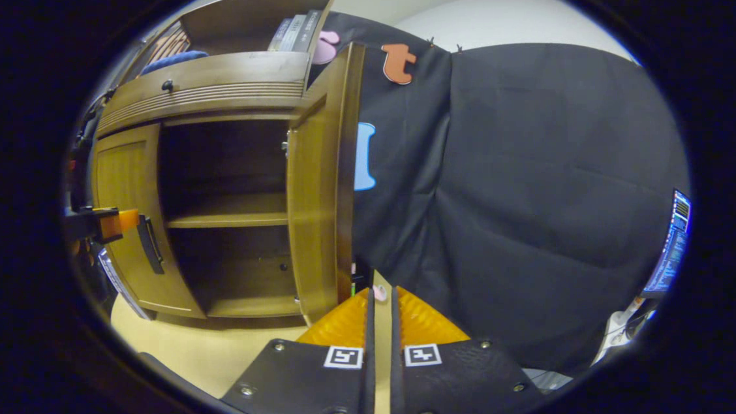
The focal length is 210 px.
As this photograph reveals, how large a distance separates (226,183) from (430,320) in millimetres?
632

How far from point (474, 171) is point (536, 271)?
52.7cm

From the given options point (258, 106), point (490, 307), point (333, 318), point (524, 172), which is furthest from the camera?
point (490, 307)

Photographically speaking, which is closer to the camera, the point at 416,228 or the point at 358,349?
the point at 358,349

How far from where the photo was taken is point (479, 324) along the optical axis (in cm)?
74.0

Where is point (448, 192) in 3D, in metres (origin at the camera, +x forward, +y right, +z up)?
(0.916, 0.372, 0.077)

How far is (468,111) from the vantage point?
0.769 metres

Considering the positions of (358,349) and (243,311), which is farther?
(243,311)

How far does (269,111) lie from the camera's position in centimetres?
28.8

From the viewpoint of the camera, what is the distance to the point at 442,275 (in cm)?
100.5

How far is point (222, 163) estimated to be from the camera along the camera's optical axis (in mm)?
491

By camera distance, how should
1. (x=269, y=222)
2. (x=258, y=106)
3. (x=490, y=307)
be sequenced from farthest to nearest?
(x=490, y=307) → (x=269, y=222) → (x=258, y=106)

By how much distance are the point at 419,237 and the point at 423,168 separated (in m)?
0.403

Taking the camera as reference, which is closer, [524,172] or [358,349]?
[358,349]

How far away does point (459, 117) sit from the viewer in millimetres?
813

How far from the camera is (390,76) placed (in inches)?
30.14

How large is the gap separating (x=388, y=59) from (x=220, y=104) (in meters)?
0.836

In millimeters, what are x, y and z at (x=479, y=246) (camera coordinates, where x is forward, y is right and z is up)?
(774, 463, -190)

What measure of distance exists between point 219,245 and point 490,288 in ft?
3.603

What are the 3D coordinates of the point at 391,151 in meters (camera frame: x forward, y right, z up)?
(0.859, 0.100, 0.266)

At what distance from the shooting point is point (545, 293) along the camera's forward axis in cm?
49.1

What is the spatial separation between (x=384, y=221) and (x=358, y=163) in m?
0.323

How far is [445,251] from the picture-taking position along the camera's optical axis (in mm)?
973
